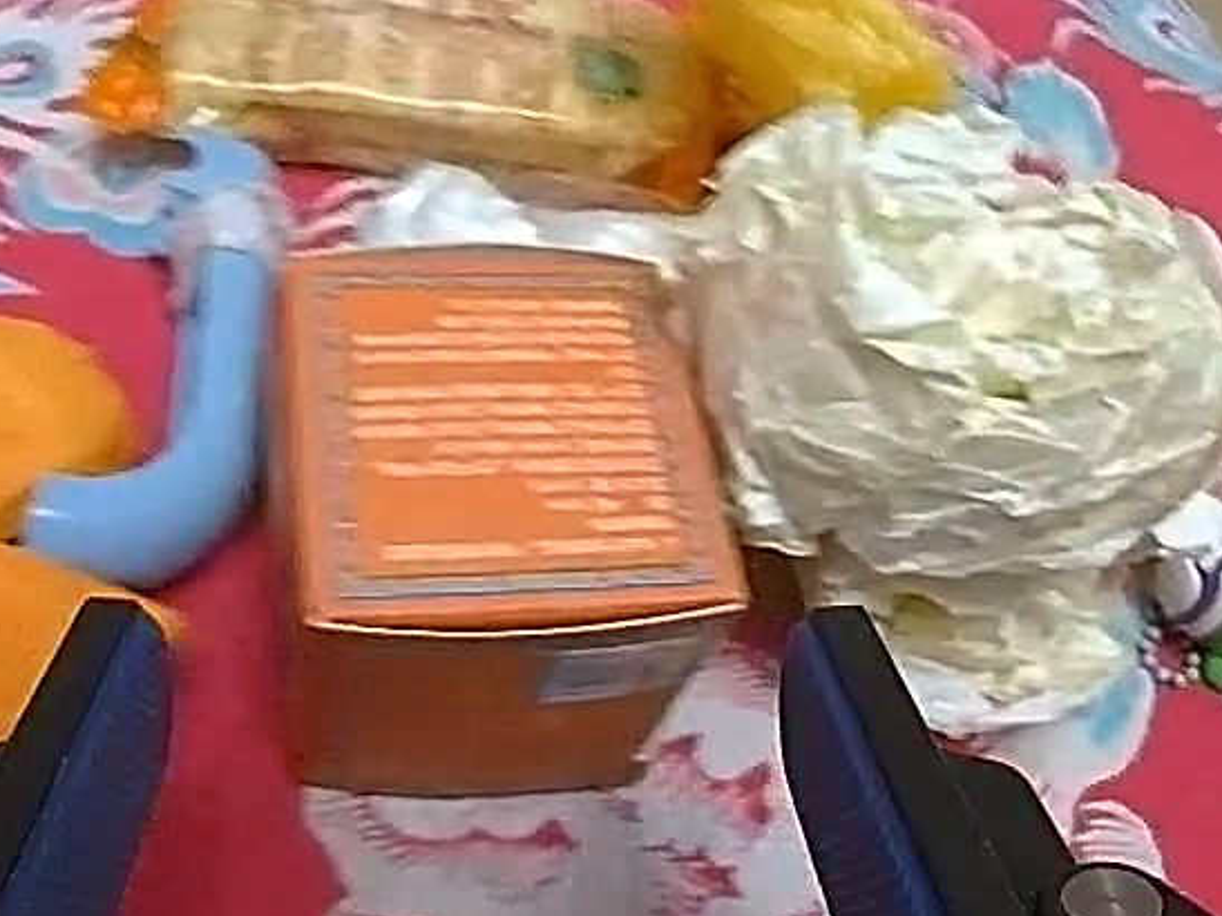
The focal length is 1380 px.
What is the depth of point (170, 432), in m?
0.17
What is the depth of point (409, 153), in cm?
22.0
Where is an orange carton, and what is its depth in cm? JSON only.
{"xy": [512, 546], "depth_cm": 13.5}
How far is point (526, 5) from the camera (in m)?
0.23
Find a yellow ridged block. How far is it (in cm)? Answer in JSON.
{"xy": [798, 12], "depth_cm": 16.7}
